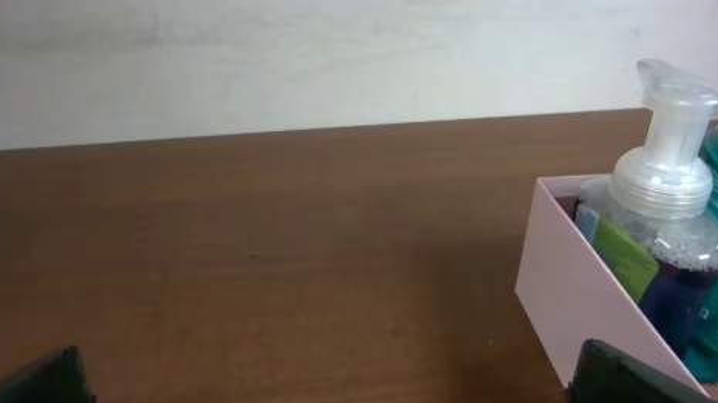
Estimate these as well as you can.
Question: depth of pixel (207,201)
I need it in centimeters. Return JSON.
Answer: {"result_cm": 48.0}

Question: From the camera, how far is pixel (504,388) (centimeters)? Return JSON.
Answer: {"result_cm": 29.6}

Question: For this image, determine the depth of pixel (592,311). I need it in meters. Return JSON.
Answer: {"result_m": 0.255}

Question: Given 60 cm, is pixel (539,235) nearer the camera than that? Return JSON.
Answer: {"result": true}

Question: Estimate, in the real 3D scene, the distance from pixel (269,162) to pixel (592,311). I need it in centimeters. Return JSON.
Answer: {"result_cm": 37.8}

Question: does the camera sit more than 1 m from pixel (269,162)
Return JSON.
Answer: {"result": false}

